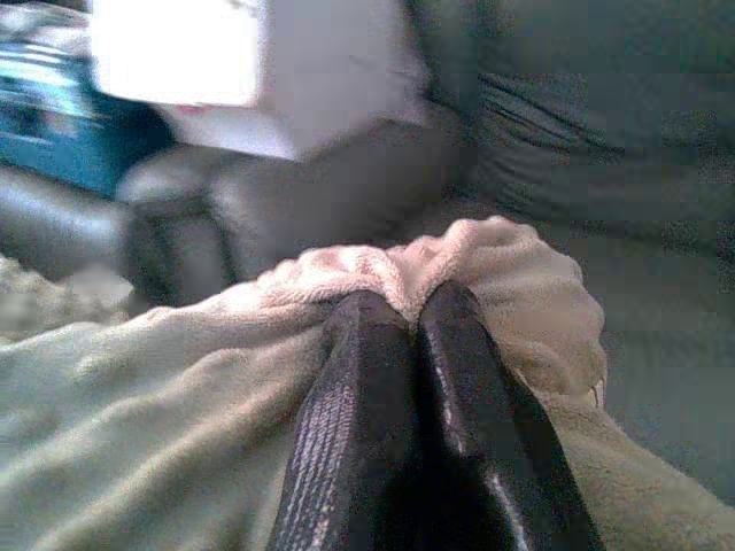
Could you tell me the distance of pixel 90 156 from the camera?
0.891 m

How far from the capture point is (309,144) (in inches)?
29.43

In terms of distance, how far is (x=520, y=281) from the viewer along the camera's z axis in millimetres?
119

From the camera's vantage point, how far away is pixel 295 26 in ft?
2.068

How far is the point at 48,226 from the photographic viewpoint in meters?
1.019

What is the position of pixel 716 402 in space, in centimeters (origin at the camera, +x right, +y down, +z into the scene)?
(38.2, 14.5, 50.6)

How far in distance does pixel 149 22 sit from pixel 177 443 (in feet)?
2.443

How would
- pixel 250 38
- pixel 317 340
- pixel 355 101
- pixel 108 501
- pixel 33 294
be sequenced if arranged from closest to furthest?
pixel 108 501 < pixel 317 340 < pixel 33 294 < pixel 250 38 < pixel 355 101

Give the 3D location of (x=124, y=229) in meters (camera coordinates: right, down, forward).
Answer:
(-0.476, -0.080, 0.899)

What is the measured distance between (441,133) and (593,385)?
0.860m

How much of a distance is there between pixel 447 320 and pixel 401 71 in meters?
0.909

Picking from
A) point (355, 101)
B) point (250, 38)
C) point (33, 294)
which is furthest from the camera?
point (355, 101)

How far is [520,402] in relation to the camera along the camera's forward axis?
0.209 ft

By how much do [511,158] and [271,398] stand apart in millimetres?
883

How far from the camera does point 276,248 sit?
2.102 ft

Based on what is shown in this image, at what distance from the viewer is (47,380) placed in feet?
0.357

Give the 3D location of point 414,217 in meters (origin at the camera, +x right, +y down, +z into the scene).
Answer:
(0.084, -0.097, 0.859)

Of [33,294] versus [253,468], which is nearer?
[253,468]

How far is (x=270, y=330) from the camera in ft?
0.362

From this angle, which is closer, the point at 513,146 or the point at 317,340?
the point at 317,340

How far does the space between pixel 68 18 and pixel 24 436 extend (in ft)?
3.969

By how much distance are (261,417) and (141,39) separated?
764 mm

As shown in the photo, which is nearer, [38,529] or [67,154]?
[38,529]
